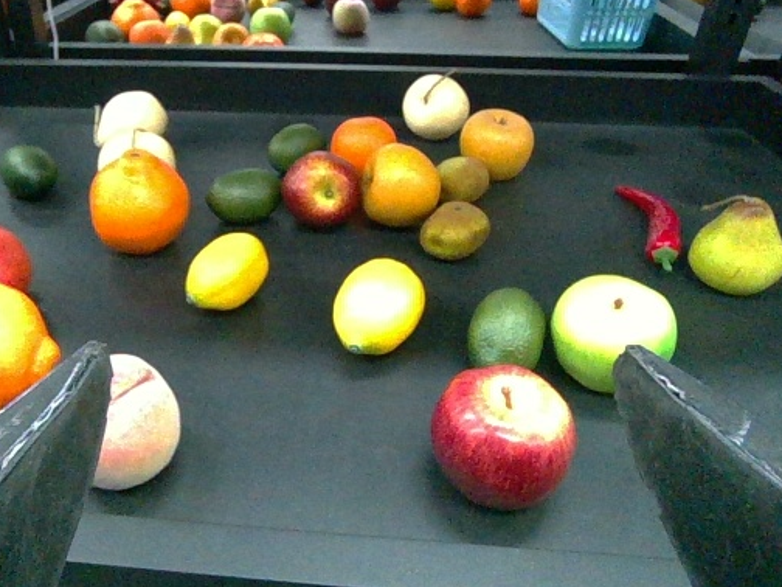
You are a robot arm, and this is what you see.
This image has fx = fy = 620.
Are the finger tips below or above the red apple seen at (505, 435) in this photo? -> above
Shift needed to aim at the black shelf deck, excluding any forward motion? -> left by 2.8 cm, down by 27.0 cm
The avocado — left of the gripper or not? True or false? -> false
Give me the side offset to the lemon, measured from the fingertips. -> right by 4.8 cm
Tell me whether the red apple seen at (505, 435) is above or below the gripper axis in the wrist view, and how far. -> down by 20.2 cm
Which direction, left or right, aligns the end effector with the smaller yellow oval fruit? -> left
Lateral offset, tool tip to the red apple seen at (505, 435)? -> right by 10.1 cm
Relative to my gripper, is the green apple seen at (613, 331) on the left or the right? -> right
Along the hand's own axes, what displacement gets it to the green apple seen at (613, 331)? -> right by 20.6 cm, down by 21.0 cm, forward by 26.3 cm
